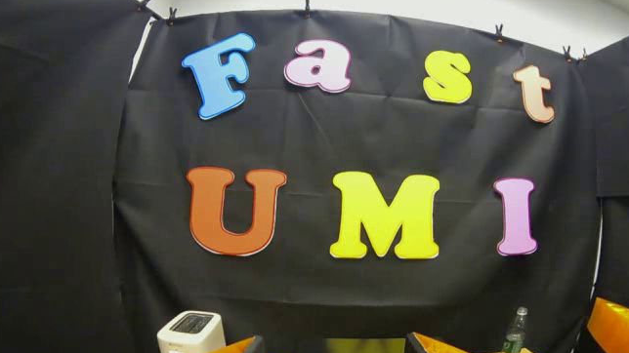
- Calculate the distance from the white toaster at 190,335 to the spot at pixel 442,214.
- Roughly 32.6 inches.
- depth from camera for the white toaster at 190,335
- Roughly 23.6 inches.
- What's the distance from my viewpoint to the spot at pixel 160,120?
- Roughly 38.8 inches.
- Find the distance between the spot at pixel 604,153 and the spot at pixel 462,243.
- Roughly 29.5 inches.
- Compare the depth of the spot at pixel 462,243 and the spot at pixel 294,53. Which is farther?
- The spot at pixel 294,53.
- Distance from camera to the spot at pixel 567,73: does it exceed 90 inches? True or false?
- False.
